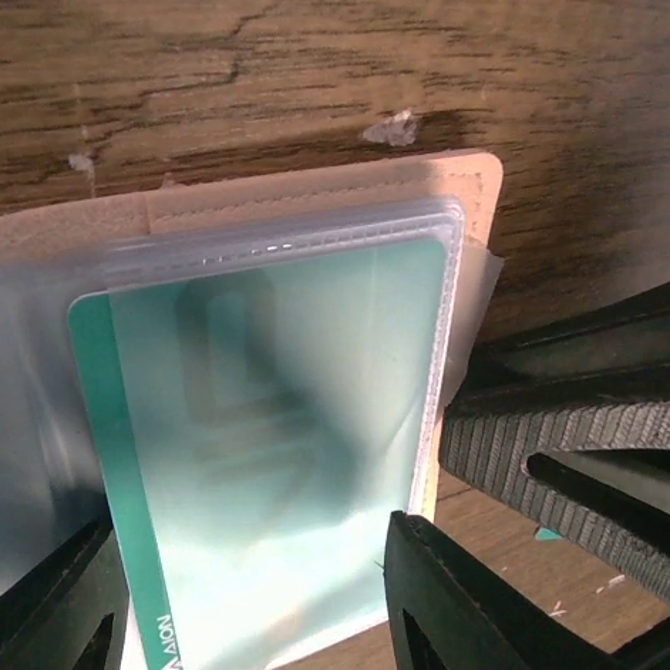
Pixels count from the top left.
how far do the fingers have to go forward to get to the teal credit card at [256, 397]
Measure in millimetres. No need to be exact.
9 mm

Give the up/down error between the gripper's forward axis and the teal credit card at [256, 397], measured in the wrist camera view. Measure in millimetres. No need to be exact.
up by 25 mm

